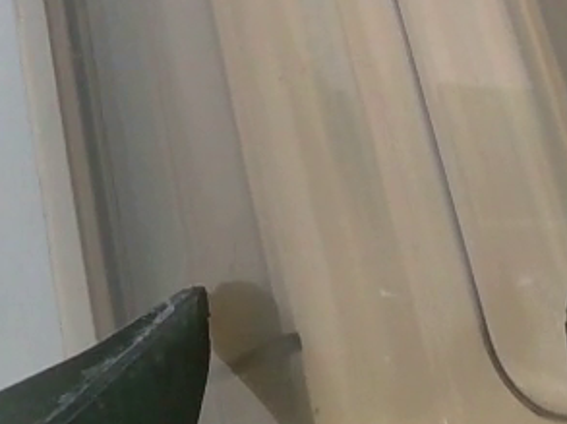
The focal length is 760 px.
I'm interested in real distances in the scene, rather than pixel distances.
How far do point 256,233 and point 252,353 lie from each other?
23mm

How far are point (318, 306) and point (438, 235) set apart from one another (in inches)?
1.11

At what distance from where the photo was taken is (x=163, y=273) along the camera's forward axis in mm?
180

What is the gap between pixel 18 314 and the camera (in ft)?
1.002

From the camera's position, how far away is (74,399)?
9.6 centimetres

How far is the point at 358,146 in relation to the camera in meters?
0.144

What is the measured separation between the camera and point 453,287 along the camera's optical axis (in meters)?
0.142

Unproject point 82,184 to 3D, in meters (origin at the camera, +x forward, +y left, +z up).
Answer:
(0.215, 0.054, 0.007)

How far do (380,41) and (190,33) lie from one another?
4.0 cm

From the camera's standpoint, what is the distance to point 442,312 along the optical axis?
0.139m

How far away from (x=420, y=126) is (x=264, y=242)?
39mm

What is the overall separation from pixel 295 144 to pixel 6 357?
19.9 centimetres

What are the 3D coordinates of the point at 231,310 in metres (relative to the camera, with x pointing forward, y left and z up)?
(0.151, 0.010, -0.019)

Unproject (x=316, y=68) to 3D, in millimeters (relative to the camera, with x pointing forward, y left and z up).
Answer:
(147, -7, 28)

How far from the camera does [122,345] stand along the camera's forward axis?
0.385 feet

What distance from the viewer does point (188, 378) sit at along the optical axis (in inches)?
5.45

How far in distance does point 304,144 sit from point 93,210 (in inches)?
3.51

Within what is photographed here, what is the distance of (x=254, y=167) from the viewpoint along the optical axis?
14.3 centimetres
